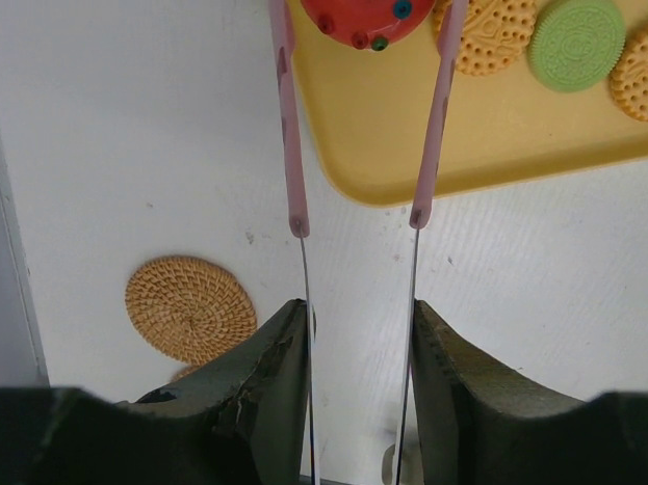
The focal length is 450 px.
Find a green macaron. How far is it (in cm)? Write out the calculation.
Pixel: (574, 28)
Endpoints: (528, 46), (622, 46)
Span in pixels = 622 − 528 = 94 px
Physical span ≈ 4.5 cm
Distance from the camera = focal length × physical span ÷ span in pixels = 450 × 4.5 ÷ 94 = 21.5 cm
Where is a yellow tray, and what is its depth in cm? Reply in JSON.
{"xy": [501, 135], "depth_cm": 25.1}
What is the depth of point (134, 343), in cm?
35.6
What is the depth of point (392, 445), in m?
0.39
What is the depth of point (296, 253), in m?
0.30
